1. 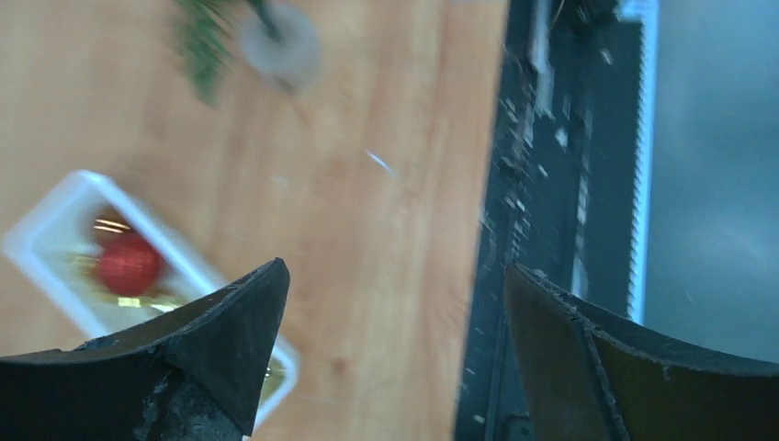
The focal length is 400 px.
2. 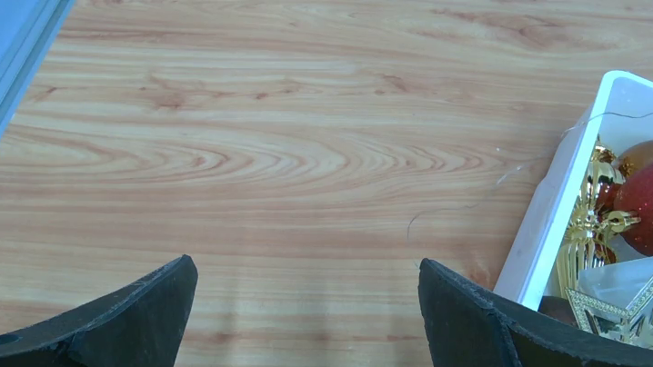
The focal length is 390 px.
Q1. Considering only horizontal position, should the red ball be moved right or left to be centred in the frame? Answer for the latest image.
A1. left

